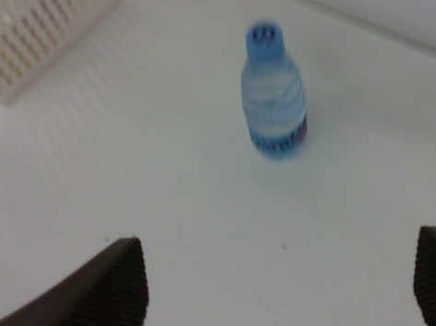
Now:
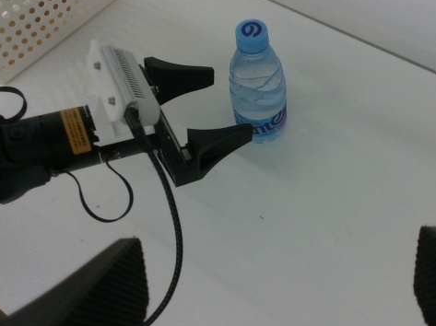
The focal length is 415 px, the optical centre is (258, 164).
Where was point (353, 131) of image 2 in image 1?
[384, 141]
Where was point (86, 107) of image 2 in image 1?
moved
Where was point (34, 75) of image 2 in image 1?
[34, 93]
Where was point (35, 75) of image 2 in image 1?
[34, 94]
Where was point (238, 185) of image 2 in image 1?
[256, 208]
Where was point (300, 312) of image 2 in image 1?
out of view
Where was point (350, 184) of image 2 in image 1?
[384, 203]
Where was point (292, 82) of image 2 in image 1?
[312, 88]
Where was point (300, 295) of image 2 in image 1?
out of view
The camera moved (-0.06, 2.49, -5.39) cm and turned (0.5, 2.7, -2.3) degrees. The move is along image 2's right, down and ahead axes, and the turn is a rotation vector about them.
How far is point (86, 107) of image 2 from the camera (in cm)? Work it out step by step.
Match in image 1: it moved, so can't triangulate
Depth by eye: about 35.9 cm
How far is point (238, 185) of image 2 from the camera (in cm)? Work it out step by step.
Match in image 1: (256, 208)
Lens distortion: small
Without the rotation = (256, 208) rotated by (-0.5, -2.7, 2.3) degrees = (235, 211)
Parallax in y = 211 - 185 = 26 px
Pixels from centre = 211 - 164 = 47 px
Depth = (focal length * move down - pixels from centre * move ahead) / parallax = (415 * 2.49 - 47 * (-5.39)) / 26 = (1033.35 - (-253.33)) / 26 = 1286.68 / 26 = 49.5 cm
